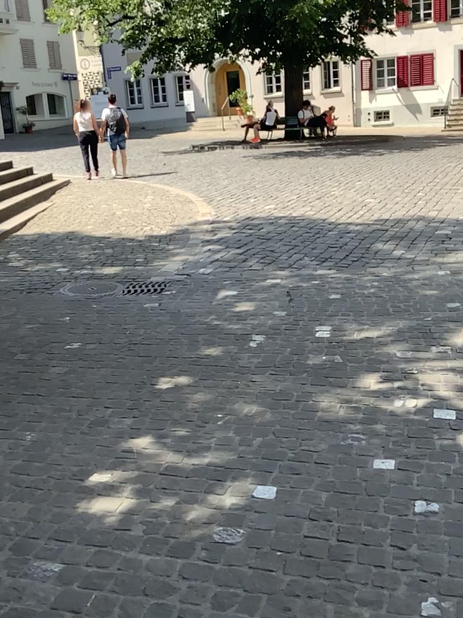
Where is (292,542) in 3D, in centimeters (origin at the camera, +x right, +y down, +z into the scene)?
(20, 76, 250)

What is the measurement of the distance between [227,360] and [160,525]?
5.67 ft

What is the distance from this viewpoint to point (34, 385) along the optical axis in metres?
4.09

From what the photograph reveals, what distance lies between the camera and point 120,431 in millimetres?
3437

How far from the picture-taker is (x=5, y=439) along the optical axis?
3433 mm

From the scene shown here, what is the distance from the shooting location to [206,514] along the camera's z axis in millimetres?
2695

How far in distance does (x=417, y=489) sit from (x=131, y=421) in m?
1.38

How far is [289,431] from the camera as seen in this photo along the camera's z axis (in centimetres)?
336

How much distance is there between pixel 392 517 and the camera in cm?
262

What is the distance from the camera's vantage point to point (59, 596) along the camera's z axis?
2.29 meters

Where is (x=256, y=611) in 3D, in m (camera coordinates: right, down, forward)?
(0.07, 0.85, 2.17)

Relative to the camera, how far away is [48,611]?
2233mm

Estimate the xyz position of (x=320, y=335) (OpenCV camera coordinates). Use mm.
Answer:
(549, 162, 4651)

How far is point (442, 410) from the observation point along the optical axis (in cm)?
351
